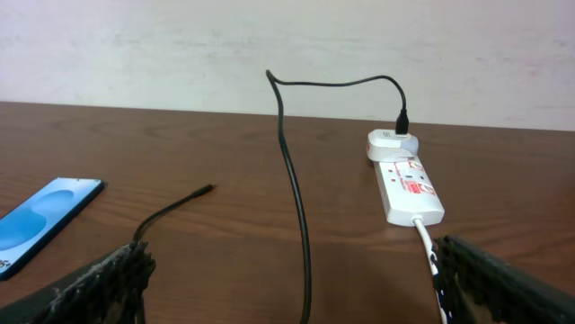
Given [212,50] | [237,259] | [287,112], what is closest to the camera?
[237,259]

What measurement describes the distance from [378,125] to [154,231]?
1.454 ft

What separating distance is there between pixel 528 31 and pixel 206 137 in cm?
60.2

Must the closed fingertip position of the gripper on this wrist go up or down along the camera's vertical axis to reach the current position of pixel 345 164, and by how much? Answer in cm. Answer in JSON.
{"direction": "up", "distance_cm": 2.9}

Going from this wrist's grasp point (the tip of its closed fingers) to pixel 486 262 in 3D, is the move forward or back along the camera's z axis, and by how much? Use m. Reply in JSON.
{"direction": "back", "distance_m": 0.021}

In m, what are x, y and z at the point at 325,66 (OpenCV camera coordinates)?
(0.079, -0.182, 0.562)

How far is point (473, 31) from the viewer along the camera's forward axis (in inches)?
20.19

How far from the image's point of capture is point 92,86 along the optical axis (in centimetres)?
62.9

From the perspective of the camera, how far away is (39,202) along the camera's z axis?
361mm

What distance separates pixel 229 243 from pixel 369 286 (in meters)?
0.150

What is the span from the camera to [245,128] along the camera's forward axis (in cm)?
56.7

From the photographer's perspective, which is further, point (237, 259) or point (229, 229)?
point (229, 229)

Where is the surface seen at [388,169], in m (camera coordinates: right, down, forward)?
(0.142, 0.012, 0.399)

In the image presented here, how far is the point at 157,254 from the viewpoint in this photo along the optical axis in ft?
1.002

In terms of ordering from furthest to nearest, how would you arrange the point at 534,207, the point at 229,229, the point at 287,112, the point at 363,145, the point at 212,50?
the point at 287,112 → the point at 212,50 → the point at 363,145 → the point at 534,207 → the point at 229,229

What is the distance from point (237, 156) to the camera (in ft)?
1.571

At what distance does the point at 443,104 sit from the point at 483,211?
29.1 cm

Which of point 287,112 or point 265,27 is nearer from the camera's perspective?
point 265,27

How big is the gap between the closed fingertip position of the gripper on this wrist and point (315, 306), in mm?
187

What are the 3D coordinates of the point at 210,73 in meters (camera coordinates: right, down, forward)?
(-0.150, -0.176, 0.589)

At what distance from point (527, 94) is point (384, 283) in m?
0.528

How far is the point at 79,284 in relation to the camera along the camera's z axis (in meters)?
0.068

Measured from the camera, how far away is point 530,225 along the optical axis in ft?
1.109

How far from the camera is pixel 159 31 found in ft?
1.828

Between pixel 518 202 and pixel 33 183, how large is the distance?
0.668 metres

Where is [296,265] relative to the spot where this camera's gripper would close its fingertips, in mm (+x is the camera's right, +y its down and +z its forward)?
(12, 71, 198)

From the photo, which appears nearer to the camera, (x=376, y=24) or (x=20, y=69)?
(x=376, y=24)
